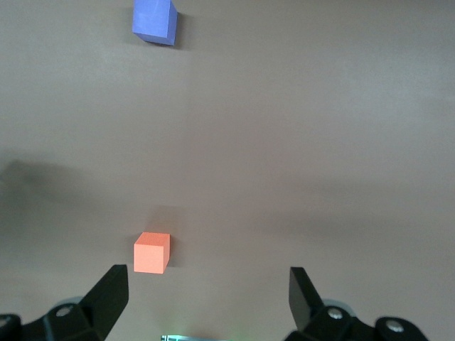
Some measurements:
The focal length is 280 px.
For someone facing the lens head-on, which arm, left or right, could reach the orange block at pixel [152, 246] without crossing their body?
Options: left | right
right
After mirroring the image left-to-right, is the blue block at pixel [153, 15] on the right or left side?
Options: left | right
right
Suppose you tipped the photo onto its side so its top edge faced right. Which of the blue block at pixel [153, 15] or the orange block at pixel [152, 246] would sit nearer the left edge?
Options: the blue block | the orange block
the orange block
